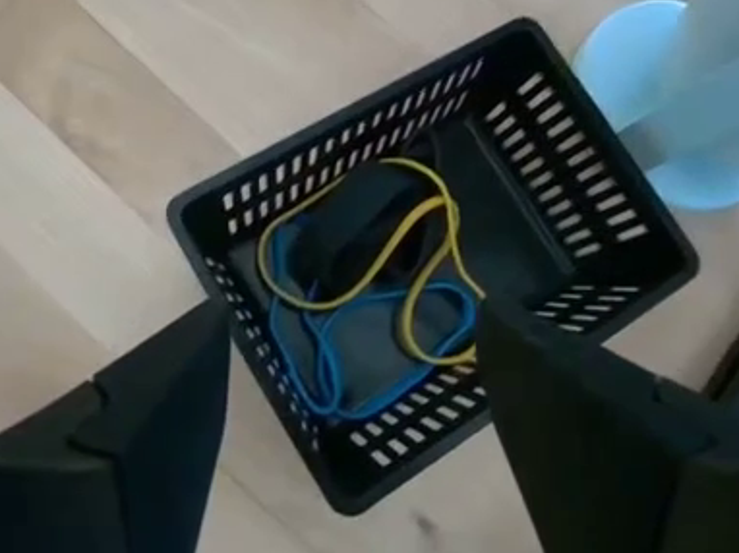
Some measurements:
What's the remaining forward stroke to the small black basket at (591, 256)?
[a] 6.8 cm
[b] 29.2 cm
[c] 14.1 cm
c
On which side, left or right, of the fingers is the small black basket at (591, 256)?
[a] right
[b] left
a
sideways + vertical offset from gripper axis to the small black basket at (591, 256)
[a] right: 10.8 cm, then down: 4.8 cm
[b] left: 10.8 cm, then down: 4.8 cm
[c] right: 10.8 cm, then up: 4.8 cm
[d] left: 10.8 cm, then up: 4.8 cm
a
